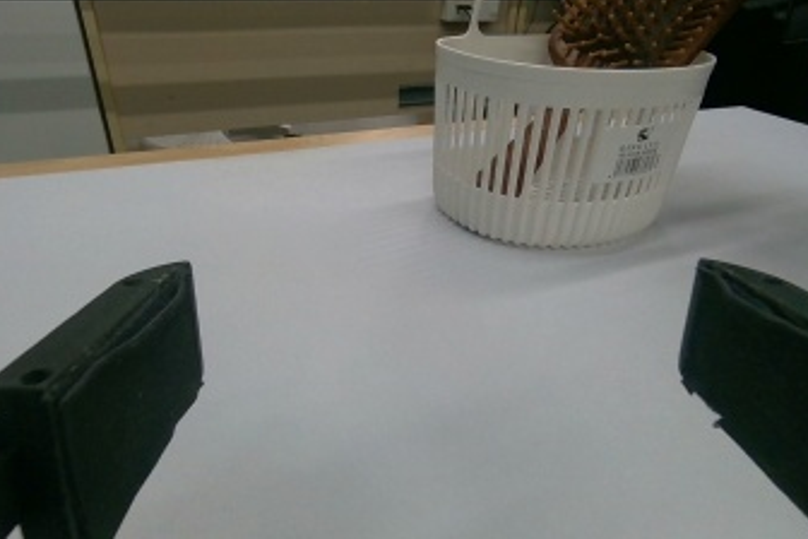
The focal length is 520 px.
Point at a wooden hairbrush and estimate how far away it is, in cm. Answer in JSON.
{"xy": [643, 15], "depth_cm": 29.2}
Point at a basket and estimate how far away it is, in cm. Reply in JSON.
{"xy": [561, 138], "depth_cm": 26.2}
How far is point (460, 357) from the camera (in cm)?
21.9
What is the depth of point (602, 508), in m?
0.160
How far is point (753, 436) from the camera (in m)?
0.075
